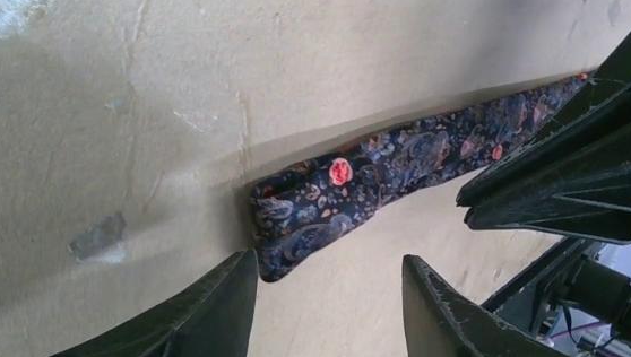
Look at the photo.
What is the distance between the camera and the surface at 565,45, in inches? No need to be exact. approximately 13 inches
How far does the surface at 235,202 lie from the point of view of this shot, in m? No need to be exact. approximately 0.18 meters
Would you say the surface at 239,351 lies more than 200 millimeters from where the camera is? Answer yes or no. no
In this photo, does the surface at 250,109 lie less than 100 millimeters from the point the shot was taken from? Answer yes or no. no
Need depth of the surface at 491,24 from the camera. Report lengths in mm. approximately 257 millimeters
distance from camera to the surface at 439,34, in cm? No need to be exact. approximately 23 centimeters
